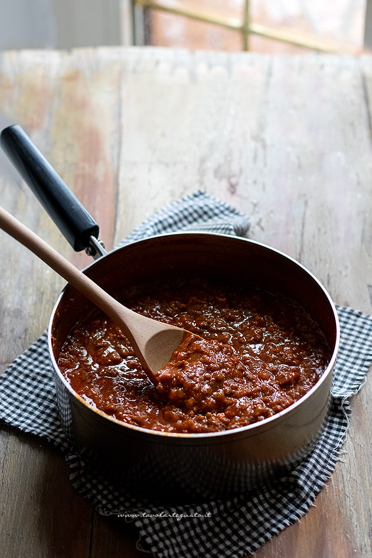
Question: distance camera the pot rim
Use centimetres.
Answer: Depth: 74.1 centimeters.

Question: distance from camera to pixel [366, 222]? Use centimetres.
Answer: Pixel [366, 222] sits about 107.3 centimeters away.

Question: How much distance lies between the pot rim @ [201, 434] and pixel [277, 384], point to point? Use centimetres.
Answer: Around 11.0 centimeters, point to point.

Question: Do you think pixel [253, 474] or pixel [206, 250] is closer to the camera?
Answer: Pixel [253, 474] sits closer.

